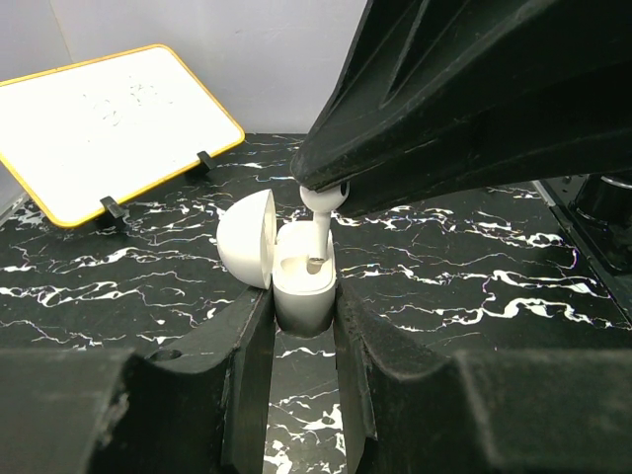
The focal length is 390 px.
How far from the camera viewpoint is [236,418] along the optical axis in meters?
0.071

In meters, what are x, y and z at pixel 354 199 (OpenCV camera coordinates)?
(0.014, -0.013, 0.123)

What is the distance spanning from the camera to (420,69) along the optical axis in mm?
93

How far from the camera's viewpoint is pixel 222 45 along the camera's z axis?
631mm

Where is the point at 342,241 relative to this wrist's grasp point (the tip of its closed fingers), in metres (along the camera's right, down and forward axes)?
(0.041, -0.017, 0.306)

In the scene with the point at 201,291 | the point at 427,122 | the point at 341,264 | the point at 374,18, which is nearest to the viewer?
the point at 427,122

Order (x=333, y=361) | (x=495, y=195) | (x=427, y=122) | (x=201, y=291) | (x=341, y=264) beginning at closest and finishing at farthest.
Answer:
1. (x=427, y=122)
2. (x=333, y=361)
3. (x=201, y=291)
4. (x=341, y=264)
5. (x=495, y=195)

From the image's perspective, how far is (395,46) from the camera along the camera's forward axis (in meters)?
0.108

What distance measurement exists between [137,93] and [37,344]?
14.48 inches

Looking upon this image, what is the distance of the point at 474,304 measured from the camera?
1.250 feet

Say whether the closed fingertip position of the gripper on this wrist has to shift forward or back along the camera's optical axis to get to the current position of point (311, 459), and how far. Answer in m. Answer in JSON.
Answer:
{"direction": "forward", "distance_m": 0.126}

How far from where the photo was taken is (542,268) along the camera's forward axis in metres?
0.418

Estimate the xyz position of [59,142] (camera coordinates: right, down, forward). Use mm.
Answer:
(-308, -120, 473)

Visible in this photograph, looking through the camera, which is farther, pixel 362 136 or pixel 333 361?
pixel 333 361

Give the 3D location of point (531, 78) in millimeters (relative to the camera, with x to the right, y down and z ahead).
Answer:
(42, -30, 72)

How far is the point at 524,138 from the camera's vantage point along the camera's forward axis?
0.292 ft

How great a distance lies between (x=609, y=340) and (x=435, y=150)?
1.176 ft

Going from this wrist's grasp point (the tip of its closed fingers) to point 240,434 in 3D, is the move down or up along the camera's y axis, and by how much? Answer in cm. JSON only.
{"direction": "down", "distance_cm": 2.0}

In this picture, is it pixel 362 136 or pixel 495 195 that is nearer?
pixel 362 136

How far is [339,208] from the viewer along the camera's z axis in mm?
128

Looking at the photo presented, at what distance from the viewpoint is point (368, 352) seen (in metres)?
0.078

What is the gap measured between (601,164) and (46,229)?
1.822 ft

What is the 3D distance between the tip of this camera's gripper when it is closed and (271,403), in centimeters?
19.5

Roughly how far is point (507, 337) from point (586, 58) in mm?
337

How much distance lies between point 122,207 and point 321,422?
38.1cm

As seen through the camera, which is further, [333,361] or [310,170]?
[333,361]
